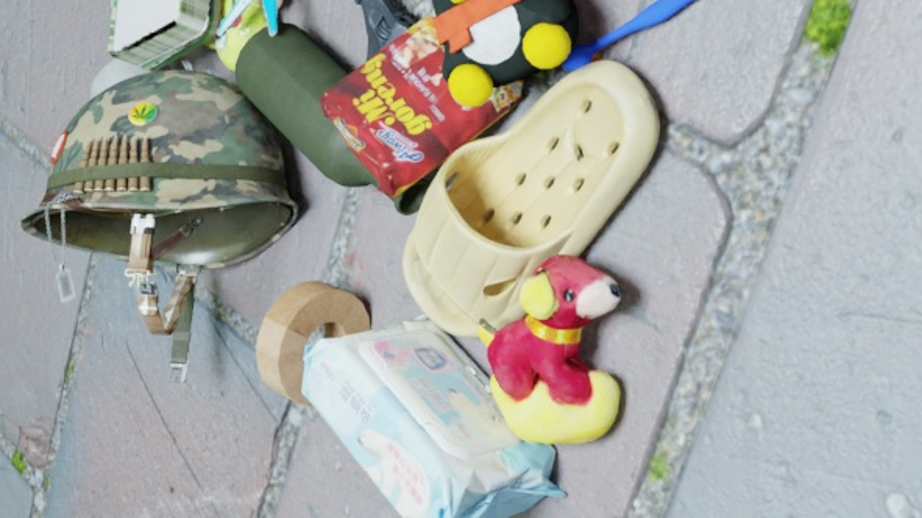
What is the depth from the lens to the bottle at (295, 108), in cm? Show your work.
Edge pixels: (253, 32), (417, 209)
True size across the view ≈ 18.7 cm
Size in pixels = √((417 − 253)² + (209 − 32)²) = 241 px
Focal length ≈ 1430 px
Depth = focal length × true size / size in pixels = 1430 × 18.7 / 241 = 111.0 cm
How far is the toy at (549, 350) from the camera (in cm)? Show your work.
Edge pixels: (553, 256), (552, 445)
True size across the view ≈ 12.7 cm
Size in pixels = √((553 − 552)² + (445 − 256)²) = 189 px
Depth = focal length × true size / size in pixels = 1430 × 12.7 / 189 = 96.1 cm
